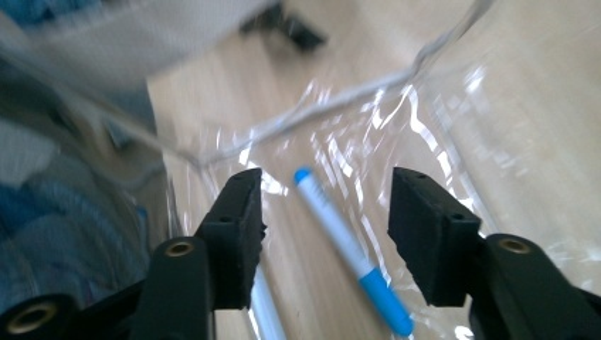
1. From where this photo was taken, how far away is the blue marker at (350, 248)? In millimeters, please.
Roughly 225 mm.
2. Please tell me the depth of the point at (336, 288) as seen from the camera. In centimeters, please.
Estimated at 22.7 cm.
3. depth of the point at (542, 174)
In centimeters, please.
The camera is 23.3 cm from the point at (542, 174).
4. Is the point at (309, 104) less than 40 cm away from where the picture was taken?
Yep.
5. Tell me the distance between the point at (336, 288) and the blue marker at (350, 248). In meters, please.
My estimate is 0.031 m.
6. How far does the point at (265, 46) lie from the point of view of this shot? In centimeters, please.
About 27.3 cm from the camera.
